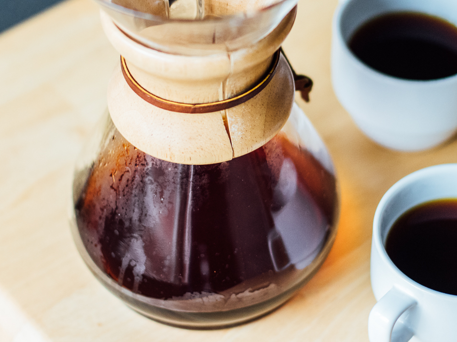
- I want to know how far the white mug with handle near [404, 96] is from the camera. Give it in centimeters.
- 57.0 centimeters.
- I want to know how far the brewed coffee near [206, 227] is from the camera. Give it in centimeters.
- 49.2 centimeters.
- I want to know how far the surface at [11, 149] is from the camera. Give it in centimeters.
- 62.7 centimeters.
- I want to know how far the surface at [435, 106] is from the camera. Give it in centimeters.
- 57.4 centimeters.
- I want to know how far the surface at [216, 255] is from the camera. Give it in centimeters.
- 49.7 centimeters.
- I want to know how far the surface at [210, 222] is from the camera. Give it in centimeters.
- 49.2 centimeters.
